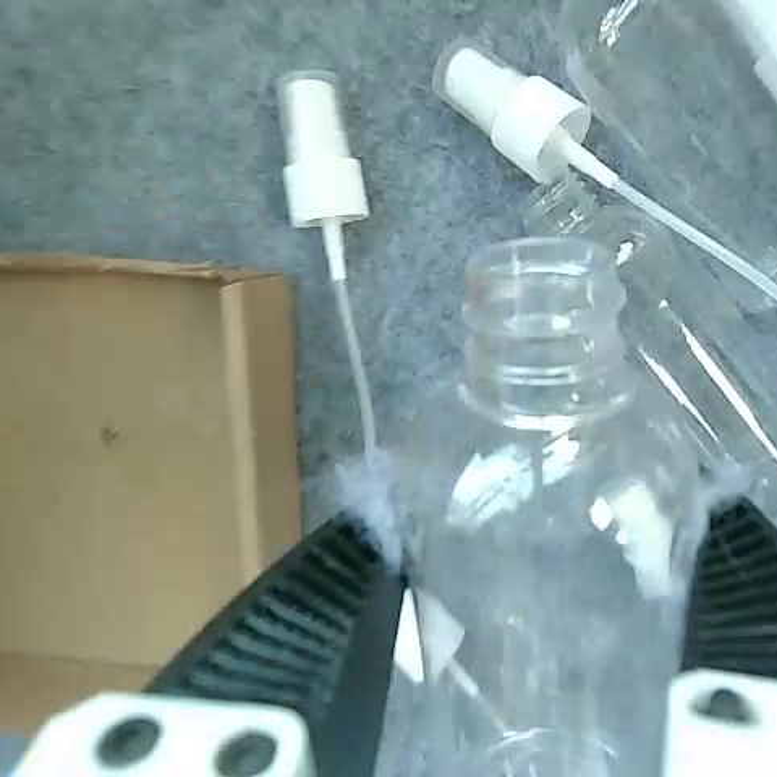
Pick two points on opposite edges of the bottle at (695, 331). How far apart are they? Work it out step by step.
True size ≈ 3.1 cm
Edges: (646, 369), (732, 304)
Apparent size = sqrt((732 - 646)^2 + (369 - 304)^2) = 108 px
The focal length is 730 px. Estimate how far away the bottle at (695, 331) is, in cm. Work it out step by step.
Distance from the camera = focal length * true size / apparent size = 730 * 3.1 / 108 = 21.0 cm
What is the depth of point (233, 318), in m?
0.192
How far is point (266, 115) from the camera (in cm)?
21.9
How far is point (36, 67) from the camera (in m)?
0.226
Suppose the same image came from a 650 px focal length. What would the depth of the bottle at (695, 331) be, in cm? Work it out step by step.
Distance from the camera = focal length * true size / apparent size = 650 * 3.1 / 108 = 18.7 cm
